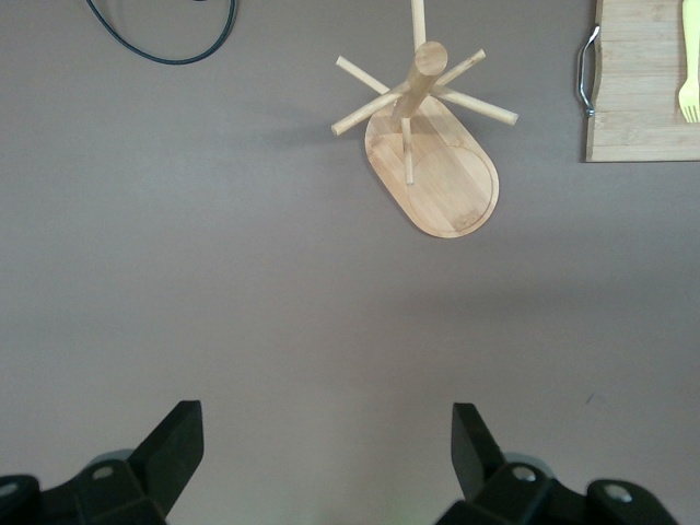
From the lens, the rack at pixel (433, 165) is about 59.0 cm away.
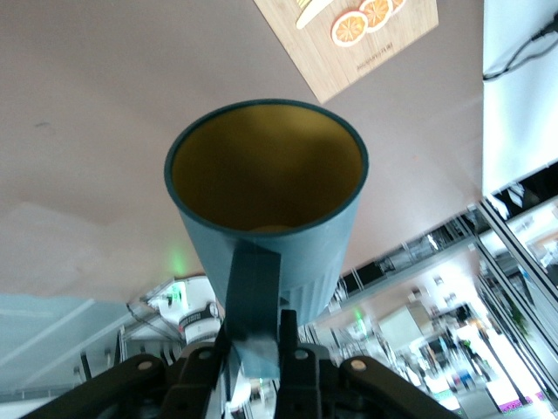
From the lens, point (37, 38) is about 41.3 cm away.
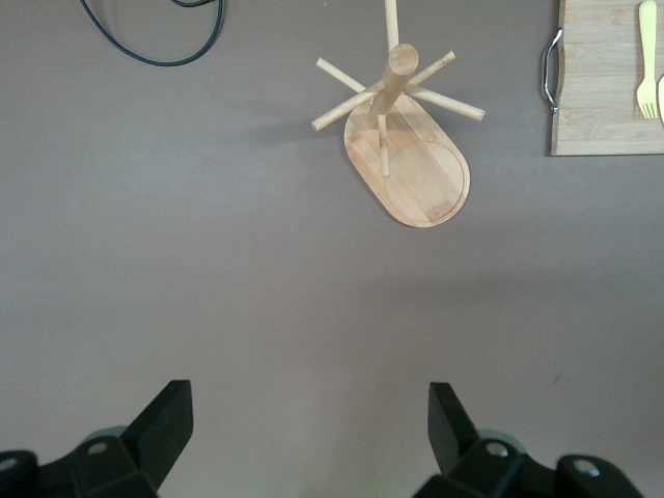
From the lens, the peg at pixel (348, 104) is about 36.0 cm away.
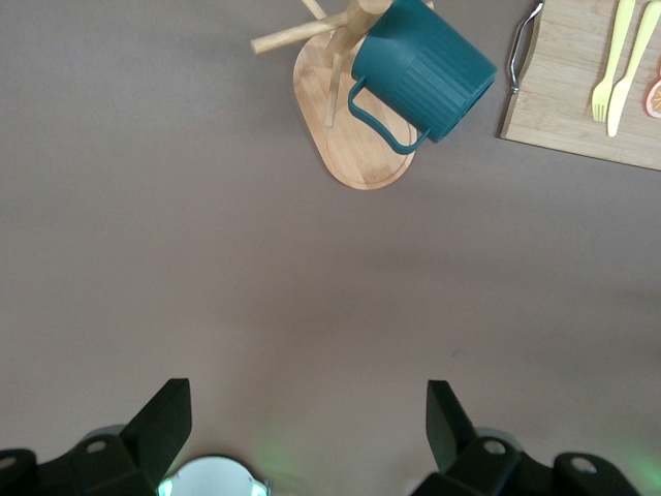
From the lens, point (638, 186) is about 63.2 cm away.
